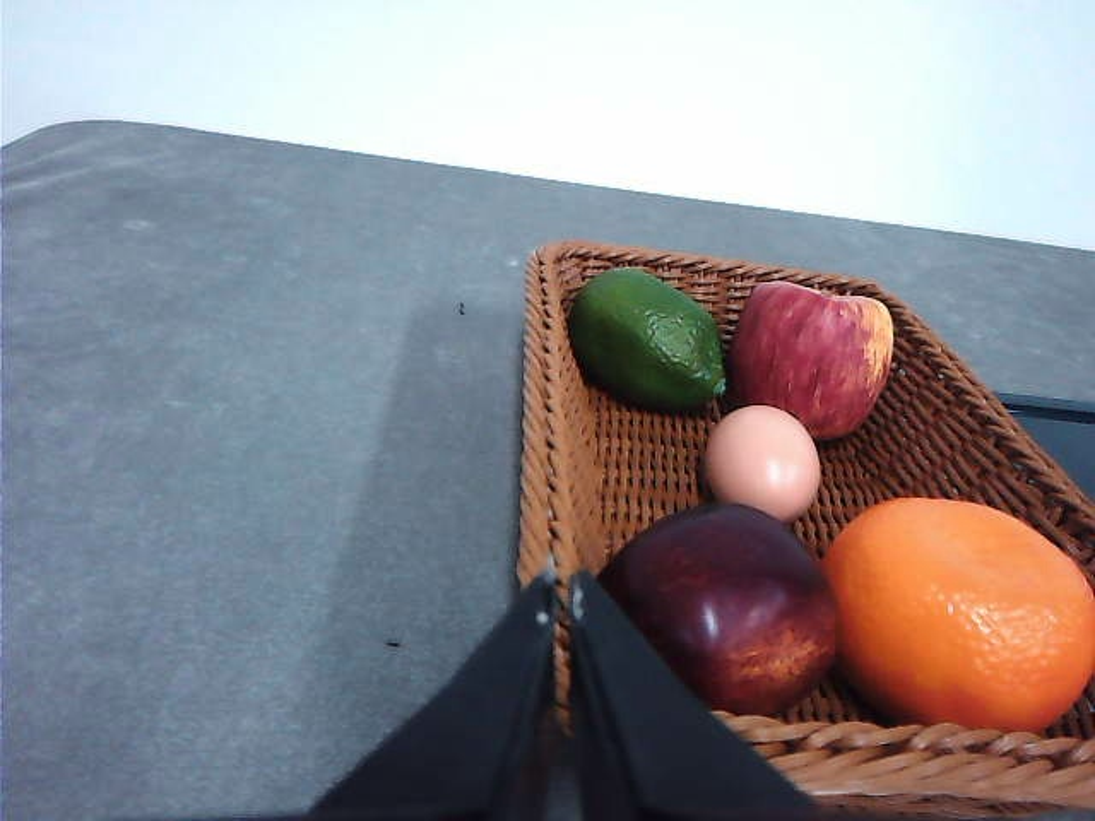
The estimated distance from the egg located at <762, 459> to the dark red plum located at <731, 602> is 0.10 metres.
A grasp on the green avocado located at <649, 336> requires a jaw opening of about 0.06 metres.
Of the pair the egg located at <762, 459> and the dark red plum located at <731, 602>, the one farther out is the egg.
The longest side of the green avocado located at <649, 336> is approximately 0.08 metres.
